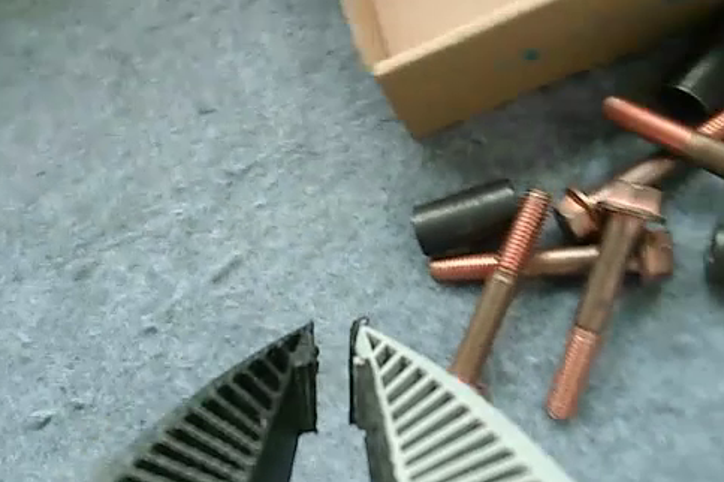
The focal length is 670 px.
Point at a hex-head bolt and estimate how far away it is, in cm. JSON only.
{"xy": [634, 205], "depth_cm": 19.1}
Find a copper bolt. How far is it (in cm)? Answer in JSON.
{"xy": [578, 213], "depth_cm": 20.7}
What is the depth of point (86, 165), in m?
0.299
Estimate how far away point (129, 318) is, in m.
0.272
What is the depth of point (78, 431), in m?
0.266
